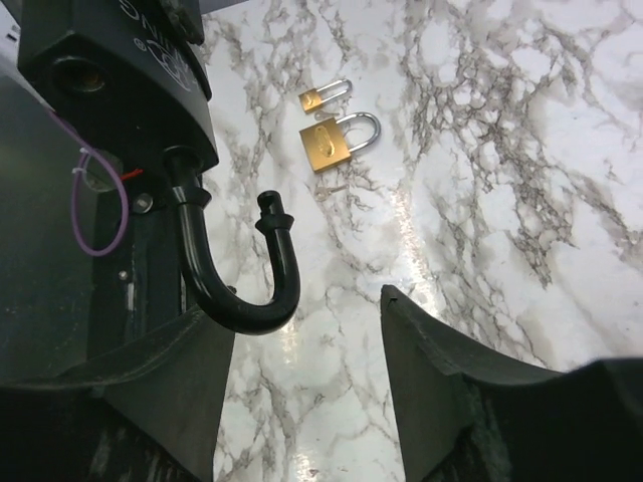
1. Camera-wise, pixel <425, 269> or pixel <477, 16>, which is closer?
pixel <425, 269>
2. In the actual world, pixel <181, 378> is how far from pixel <250, 46>? No need to be exact.
63 centimetres
3. how far between pixel <477, 16> and pixel <425, 269>
No need to be exact.
37 centimetres
4. For this image, is the camera closer to pixel <181, 378> or not, when compared with pixel <12, 231>?
yes
5. Which of pixel <419, 233> and pixel <128, 430> is at the front, depth-wise?
pixel <128, 430>
